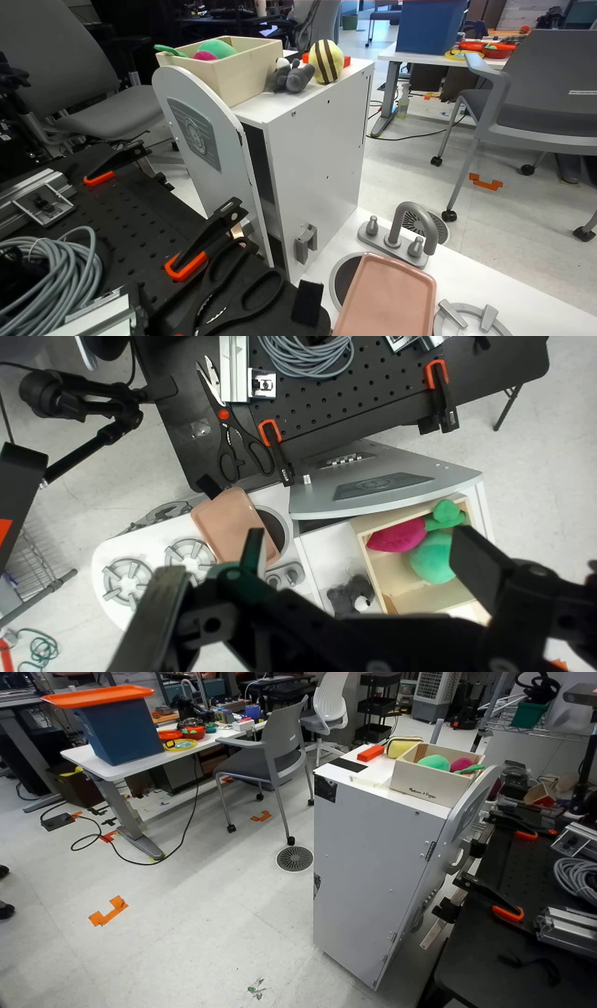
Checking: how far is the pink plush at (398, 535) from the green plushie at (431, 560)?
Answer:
50 mm
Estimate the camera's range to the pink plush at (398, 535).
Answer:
409 mm
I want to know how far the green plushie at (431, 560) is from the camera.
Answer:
411 mm
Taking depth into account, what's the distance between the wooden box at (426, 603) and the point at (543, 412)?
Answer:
1149 mm
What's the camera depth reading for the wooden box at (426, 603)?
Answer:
447 mm
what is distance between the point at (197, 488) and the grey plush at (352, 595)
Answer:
313 mm
